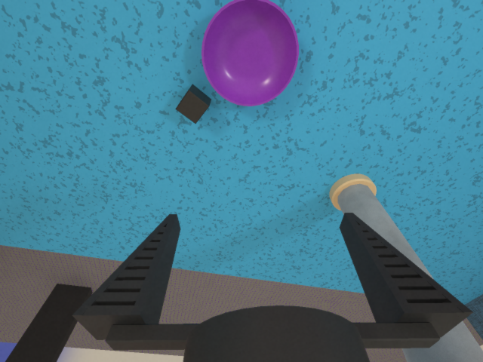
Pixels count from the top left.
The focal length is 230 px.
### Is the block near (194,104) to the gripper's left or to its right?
The answer is left.

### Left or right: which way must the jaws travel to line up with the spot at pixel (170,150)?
Left for the spot at pixel (170,150).

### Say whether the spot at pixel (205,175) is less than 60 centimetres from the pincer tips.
Yes

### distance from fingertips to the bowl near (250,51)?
Something like 29.1 centimetres.

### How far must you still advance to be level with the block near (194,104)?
25.4 centimetres along the approach axis.

